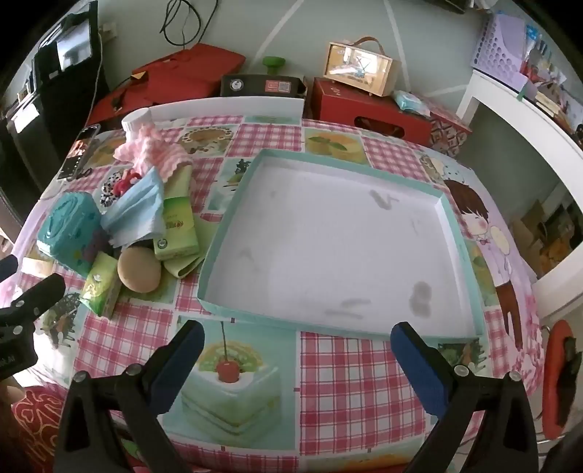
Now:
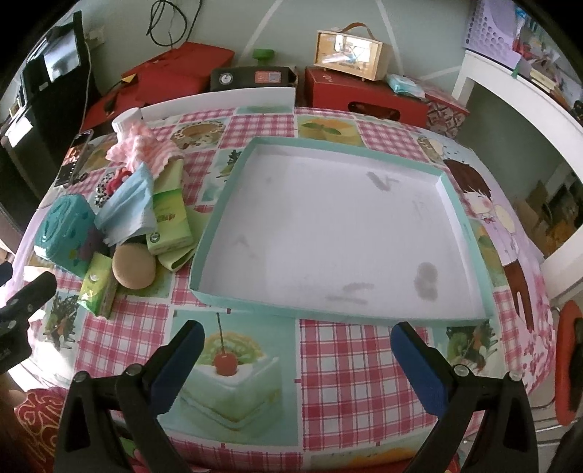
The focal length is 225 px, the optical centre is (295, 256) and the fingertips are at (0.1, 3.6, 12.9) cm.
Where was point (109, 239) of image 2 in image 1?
[115, 241]
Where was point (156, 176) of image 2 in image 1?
[164, 181]
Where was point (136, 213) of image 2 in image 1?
[145, 218]
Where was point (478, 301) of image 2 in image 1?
[469, 319]
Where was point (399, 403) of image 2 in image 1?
[390, 413]
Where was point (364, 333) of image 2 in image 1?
[360, 347]
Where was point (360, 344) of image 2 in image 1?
[356, 357]
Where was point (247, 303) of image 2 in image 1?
[250, 315]
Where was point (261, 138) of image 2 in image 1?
[269, 150]
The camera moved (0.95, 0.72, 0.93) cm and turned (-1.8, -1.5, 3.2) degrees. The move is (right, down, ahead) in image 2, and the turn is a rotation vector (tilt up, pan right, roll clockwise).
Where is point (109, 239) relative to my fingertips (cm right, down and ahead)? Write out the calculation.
Same point in image 1: (115, 241)
Lens distortion: too large to triangulate
Depth by eye ≈ 18.5 cm
Right of the camera ≈ -20.6 cm
Down from the camera ≈ -1.9 cm
From the fingertips = (right, down, depth) - fingertips = (-20.6, -1.9, 18.5) - (0.1, 3.6, 12.9) = (-20.7, -5.5, 5.6) cm
Between the fingers? no
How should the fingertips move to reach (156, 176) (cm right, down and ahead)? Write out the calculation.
Same point in image 1: (164, 181)
Lens distortion: too large to triangulate
Depth by eye ≈ 22.2 cm
Right of the camera ≈ -17.0 cm
Down from the camera ≈ -9.8 cm
From the fingertips = (right, down, depth) - fingertips = (-17.0, -9.8, 22.2) - (0.1, 3.6, 12.9) = (-17.1, -13.4, 9.3) cm
Between the fingers? no
